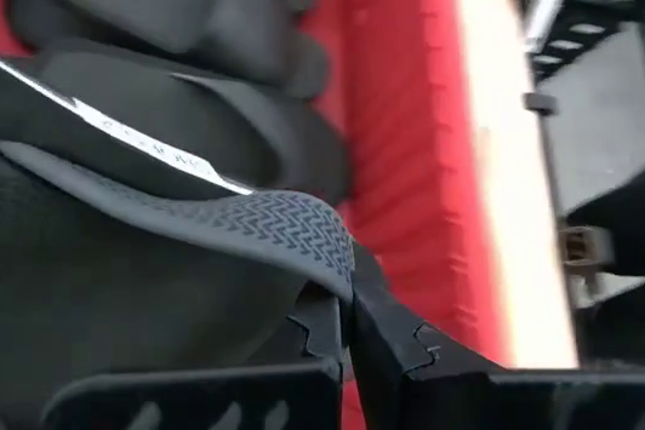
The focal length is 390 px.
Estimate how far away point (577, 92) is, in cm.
189.0
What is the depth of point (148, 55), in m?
0.348
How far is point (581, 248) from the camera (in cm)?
47.9
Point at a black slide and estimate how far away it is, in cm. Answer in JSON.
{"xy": [224, 32], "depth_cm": 37.0}
